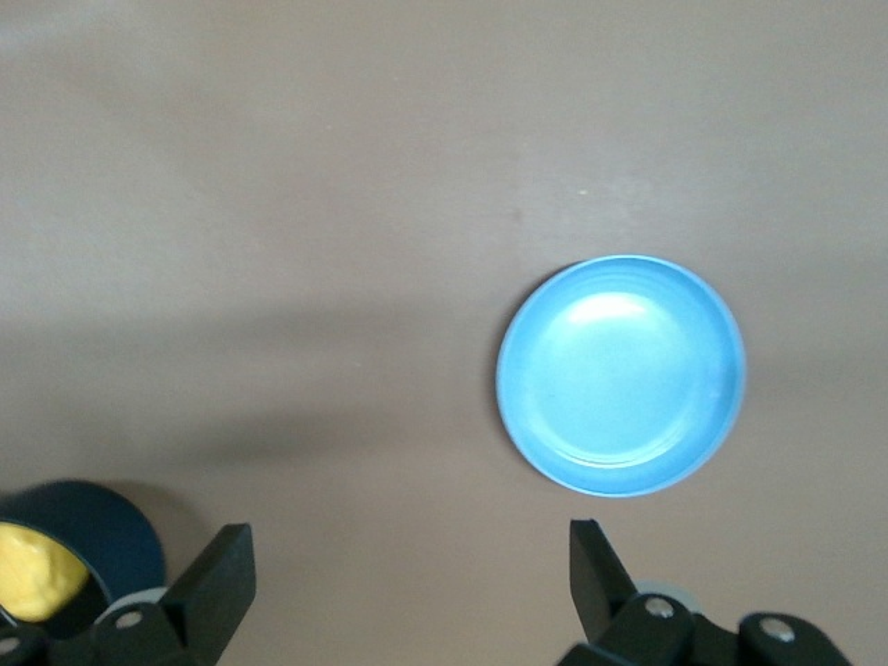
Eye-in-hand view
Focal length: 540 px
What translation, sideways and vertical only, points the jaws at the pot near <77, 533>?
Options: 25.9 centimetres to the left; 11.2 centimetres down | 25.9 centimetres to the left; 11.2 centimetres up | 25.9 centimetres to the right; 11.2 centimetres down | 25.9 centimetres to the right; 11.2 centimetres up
25.9 centimetres to the left; 11.2 centimetres down
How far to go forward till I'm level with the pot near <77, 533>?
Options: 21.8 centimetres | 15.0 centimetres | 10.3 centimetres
21.8 centimetres
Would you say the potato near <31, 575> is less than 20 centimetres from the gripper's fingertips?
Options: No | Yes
No
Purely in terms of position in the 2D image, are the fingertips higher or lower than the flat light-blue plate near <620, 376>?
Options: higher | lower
lower
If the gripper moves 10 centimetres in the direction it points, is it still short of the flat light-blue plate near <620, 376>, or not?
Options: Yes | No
Yes
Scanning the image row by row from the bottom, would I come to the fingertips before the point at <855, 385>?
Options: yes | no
yes
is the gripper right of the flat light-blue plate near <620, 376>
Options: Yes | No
No
